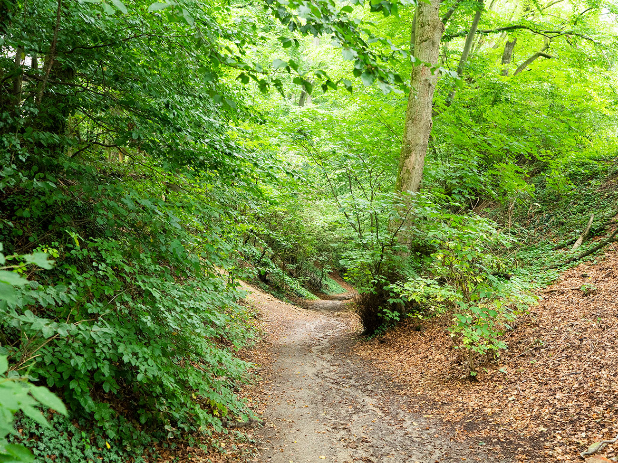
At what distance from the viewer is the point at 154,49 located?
15.9 feet

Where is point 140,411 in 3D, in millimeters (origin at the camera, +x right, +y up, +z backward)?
(-1620, -1736, -4454)

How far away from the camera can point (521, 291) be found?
733cm

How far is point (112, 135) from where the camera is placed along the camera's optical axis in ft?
18.6

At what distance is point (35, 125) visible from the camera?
15.9ft

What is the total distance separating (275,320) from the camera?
1401cm

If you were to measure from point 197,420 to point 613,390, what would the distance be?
4.88 m

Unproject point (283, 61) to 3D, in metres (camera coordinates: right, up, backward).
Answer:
(-0.14, 0.98, -2.62)

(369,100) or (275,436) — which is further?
(369,100)

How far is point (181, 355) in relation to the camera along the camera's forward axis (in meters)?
4.78

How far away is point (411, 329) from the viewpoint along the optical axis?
32.2 ft

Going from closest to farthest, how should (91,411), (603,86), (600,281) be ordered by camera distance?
(91,411) → (600,281) → (603,86)

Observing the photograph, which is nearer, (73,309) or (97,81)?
(73,309)

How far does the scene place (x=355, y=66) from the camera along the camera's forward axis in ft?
9.01

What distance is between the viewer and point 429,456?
5.09 m

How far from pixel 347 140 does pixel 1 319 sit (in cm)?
863

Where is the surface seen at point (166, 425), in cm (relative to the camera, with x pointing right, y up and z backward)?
(-144, -198, -468)

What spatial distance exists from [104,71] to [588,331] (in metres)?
7.27

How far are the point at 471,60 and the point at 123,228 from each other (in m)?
10.9

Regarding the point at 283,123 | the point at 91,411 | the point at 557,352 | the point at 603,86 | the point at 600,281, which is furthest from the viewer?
the point at 603,86

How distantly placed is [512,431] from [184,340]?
4.07 meters

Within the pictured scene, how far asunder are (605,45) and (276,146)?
29.9 ft

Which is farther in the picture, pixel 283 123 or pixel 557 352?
pixel 283 123
